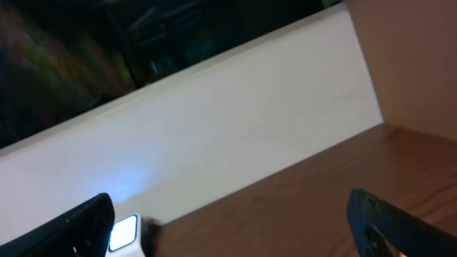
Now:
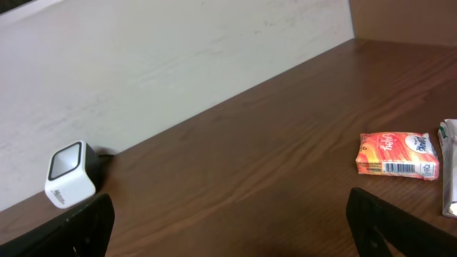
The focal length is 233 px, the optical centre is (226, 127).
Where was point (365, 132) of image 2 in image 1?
hidden
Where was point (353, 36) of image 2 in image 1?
[382, 121]
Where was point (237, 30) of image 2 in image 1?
[275, 119]
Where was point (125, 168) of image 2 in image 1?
[172, 242]
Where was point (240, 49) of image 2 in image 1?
[278, 134]
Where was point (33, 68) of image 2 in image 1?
[108, 151]
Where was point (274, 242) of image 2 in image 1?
out of view
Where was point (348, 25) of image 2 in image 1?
[377, 111]
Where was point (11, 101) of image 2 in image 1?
[87, 176]
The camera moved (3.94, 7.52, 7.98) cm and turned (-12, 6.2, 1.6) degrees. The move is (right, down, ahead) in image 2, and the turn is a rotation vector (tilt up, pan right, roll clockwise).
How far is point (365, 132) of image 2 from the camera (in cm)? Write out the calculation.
Same point in image 1: hidden, so can't triangulate
Depth by eye ≈ 34.1 cm
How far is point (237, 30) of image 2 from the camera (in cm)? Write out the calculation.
Same point in image 1: (275, 119)
Lens distortion: small
Without the rotation = (275, 119) rotated by (12, -6.2, -1.6) degrees = (249, 69)
Shift in y = 69 − 30 = 39 px
Pixels from centre = 69 − 127 = -58 px
Depth = (focal length × move down − pixels from centre × move ahead) ÷ shift = (233 × 7.52 − (-58) × 7.98) ÷ 39 = (1752.16 − (-462.84)) ÷ 39 = 2215 ÷ 39 = 56.8 cm
